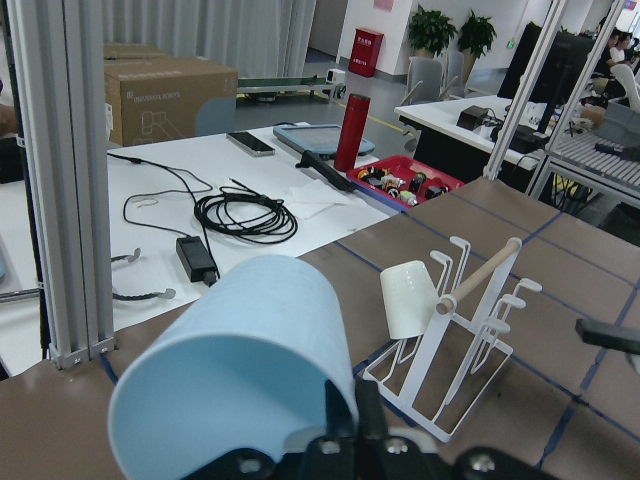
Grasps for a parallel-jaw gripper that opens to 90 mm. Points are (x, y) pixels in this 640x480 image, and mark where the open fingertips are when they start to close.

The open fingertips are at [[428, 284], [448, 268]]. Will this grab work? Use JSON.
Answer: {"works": true}

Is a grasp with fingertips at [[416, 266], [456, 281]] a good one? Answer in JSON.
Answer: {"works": true}

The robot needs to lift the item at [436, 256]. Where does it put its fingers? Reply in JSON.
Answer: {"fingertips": [[417, 267], [454, 282]]}

